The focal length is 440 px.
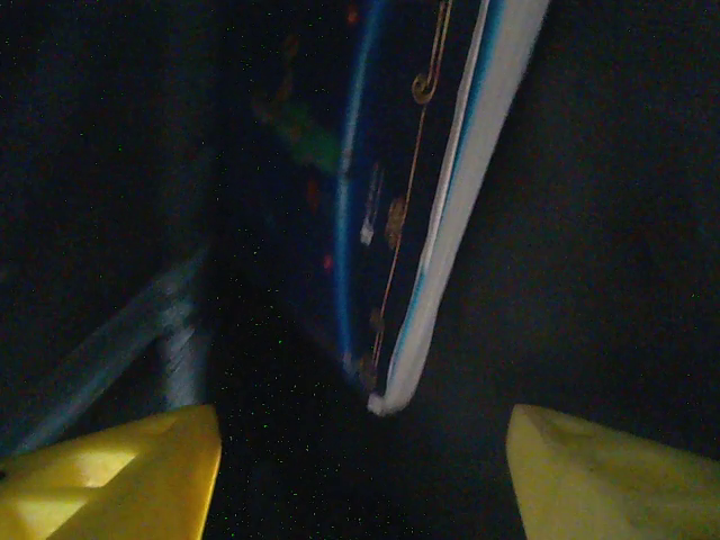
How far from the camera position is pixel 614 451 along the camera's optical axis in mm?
72

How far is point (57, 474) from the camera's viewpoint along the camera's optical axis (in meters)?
0.067

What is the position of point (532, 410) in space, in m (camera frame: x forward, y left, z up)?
(0.087, -0.034, -0.028)

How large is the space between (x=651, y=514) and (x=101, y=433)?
85mm

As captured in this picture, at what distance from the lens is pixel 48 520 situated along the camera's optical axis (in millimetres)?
60

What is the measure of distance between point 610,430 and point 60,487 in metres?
0.088

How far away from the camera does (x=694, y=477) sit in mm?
64

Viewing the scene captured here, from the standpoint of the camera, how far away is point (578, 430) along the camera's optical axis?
79 mm

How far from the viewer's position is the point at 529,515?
84 millimetres

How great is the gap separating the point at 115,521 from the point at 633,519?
0.217ft

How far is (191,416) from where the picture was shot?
0.083m

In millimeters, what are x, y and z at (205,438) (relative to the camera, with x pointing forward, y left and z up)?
(87, 30, -33)

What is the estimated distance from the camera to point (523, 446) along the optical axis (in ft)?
0.282

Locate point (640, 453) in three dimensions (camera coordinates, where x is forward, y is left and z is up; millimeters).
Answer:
(71, -46, -30)

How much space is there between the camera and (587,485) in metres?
0.063
